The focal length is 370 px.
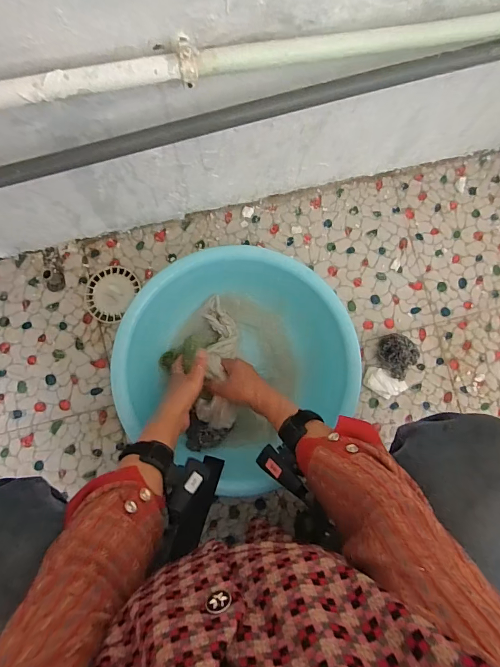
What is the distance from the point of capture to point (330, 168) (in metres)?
0.635

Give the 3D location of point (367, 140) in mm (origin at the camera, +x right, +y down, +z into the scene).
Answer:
(184, -303, 583)

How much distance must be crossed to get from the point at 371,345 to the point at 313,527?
1.059 ft

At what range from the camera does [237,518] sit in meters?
0.644

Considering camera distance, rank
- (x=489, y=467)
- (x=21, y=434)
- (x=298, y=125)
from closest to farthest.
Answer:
(x=489, y=467) < (x=298, y=125) < (x=21, y=434)

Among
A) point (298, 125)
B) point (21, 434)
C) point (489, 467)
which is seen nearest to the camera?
point (489, 467)

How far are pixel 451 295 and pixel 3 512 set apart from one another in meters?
0.740

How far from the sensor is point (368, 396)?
2.210 ft

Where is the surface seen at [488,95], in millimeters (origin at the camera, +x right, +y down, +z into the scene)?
(350, -350, 546)

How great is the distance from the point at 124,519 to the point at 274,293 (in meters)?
0.405

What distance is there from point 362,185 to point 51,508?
704 mm

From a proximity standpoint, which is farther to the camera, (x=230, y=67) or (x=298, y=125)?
(x=298, y=125)

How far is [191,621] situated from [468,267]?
730mm

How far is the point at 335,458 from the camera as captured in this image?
39.1 centimetres

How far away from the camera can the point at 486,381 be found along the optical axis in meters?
0.690

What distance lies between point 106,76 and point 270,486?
0.531m

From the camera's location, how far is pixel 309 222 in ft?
2.288

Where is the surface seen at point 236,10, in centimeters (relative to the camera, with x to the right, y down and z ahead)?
(-1.2, -27.6, 31.8)

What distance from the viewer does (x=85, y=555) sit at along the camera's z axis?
30.3 centimetres

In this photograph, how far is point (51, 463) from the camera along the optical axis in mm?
631

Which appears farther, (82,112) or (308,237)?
(308,237)

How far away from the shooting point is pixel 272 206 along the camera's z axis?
2.273ft

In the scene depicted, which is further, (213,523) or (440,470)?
(213,523)
